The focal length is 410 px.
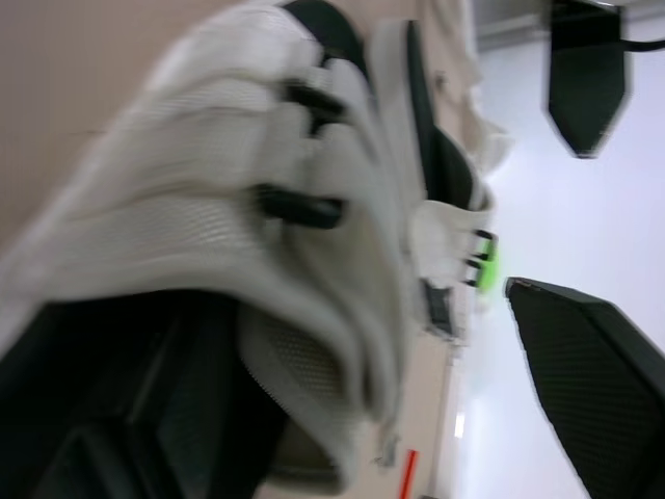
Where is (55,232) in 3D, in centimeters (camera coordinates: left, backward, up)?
(6.2, -8.9, 0.4)

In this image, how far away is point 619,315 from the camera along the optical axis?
7.0 cm

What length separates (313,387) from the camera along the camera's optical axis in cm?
7.8

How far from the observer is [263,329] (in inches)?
2.91

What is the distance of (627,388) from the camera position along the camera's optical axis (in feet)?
0.201

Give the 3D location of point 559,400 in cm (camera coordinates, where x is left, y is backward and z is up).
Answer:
(-4.4, -7.8, -2.9)

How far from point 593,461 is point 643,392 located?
1.8cm

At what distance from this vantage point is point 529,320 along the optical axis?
0.091 m

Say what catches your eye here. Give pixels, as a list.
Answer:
- straps (303, 207)

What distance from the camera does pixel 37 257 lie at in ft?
0.290

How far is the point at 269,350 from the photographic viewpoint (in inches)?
2.96

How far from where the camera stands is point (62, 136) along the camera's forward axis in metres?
0.095
